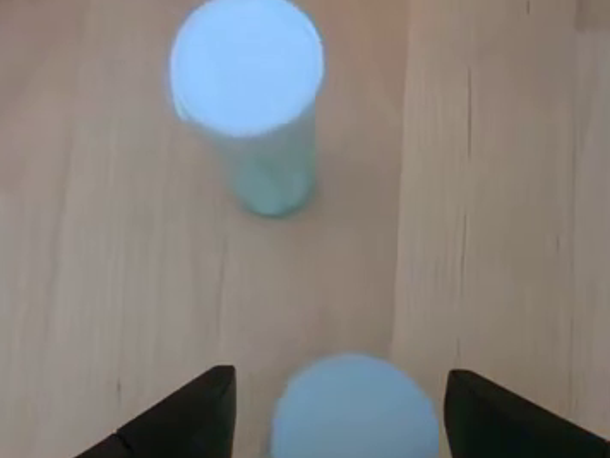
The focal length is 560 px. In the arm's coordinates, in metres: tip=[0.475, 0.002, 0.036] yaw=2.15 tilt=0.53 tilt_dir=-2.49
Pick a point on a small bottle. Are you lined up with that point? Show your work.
Small bottle: at (352, 439)
Spot straight below the gripper: (344, 397)
Error right in the image ≈ 0.000 m
Error up in the image ≈ -0.007 m
Image right, in the arm's axes = (cos(yaw), sin(yaw)) = (cos(2.15), sin(2.15)) = (-0.547, 0.837)
Image up, in the arm's axes = (-sin(yaw), cos(yaw)) = (-0.837, -0.547)
Move = error right * image right + error up * image up = 0.000 * (-0.547, 0.837) + (-0.007) * (-0.837, -0.547) = (0.006, 0.004) m
Goal = tip + move = (0.475, 0.002) + (0.006, 0.004) = (0.481, 0.006) m
Length of the move = sqrt(0.006^2 + 0.004^2) = 0.007 m
Lined up (within 0.02 m)? 0.007 < 0.02, so yes
